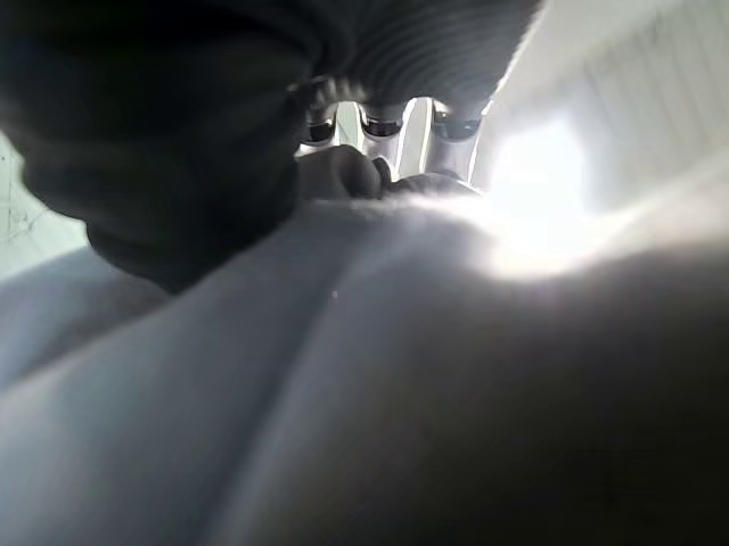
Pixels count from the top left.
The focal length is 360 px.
depth from camera for the spot at <93, 273>
I need it in cm. -> Approx. 6.8 centimetres.
does the spot at <551, 329> exceed 7 centimetres in distance from the camera
(Y/N) -> N.
Checking: how far is the spot at <351, 364> from my camera right now? I need it in cm. -> Approx. 4.9 centimetres.
Distance from the spot at <284, 266> to the spot at <475, 81>? I need it in cm. -> Approx. 7.0 centimetres.
What's the straight distance from the spot at <93, 273> over to the spot at <551, 329>? I need it in cm. -> Approx. 7.7 centimetres.
Camera distance of the spot at <575, 506>? I need it in cm. -> Approx. 4.1 centimetres.
farther from camera: the spot at <284, 266> than the spot at <475, 81>? (Y/N) -> N.
